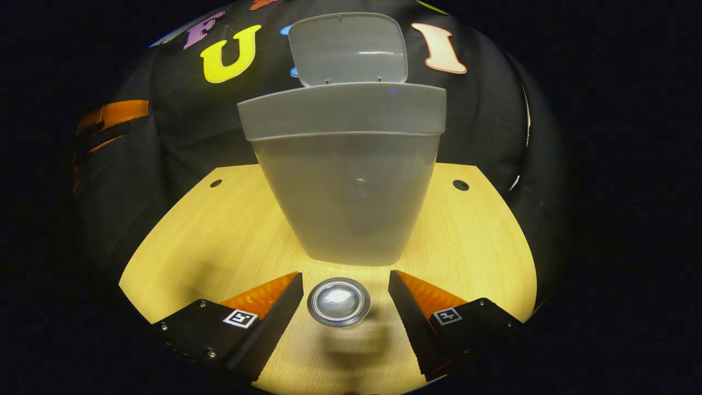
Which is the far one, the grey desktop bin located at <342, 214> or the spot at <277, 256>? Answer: spot at <277, 256>
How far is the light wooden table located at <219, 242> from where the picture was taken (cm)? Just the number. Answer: 30.9
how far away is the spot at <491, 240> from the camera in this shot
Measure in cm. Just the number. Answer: 28.1
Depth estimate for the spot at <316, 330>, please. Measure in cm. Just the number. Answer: 18.4
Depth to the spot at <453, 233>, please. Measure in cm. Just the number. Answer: 31.2
